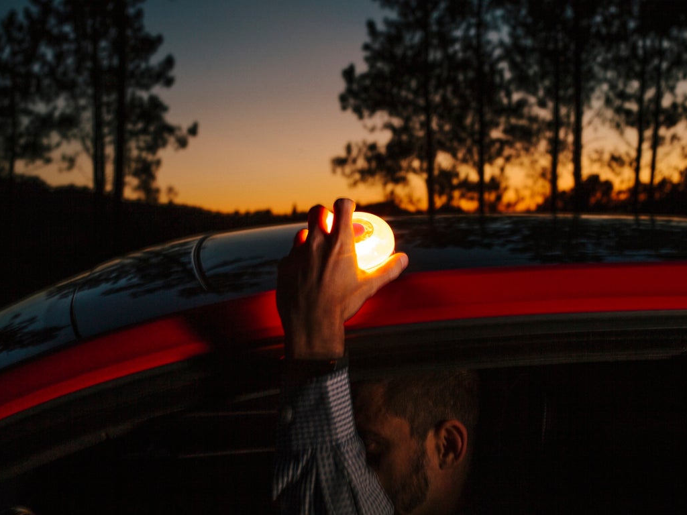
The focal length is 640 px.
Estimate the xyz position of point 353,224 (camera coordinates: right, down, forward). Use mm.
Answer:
(18, -60, 1161)

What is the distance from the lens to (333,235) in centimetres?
106

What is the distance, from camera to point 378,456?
1.45 metres

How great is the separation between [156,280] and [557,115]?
2829 cm

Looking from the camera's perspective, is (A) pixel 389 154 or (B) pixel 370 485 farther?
(A) pixel 389 154

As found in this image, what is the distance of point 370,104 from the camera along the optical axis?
25.9m

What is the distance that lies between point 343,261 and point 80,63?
27.3 metres

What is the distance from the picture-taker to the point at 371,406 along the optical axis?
1435mm

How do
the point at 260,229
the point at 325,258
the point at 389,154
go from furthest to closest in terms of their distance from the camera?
the point at 389,154, the point at 260,229, the point at 325,258

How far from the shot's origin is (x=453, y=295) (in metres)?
1.16

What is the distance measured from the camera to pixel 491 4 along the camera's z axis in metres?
25.6

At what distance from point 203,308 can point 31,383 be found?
303mm

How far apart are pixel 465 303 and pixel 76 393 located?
68 centimetres

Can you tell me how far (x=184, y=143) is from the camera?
24584 millimetres

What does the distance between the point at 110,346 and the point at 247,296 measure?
248mm

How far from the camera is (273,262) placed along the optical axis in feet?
5.07

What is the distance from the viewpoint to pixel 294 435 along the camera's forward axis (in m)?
1.14

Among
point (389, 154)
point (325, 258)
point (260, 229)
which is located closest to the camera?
point (325, 258)

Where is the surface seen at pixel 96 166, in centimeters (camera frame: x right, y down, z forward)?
(-1001, -369, 2658)

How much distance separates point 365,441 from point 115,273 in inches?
33.2

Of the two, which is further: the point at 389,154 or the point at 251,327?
the point at 389,154

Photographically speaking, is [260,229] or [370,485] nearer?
[370,485]

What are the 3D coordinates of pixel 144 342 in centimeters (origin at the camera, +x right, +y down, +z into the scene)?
(-34, 15, 112)
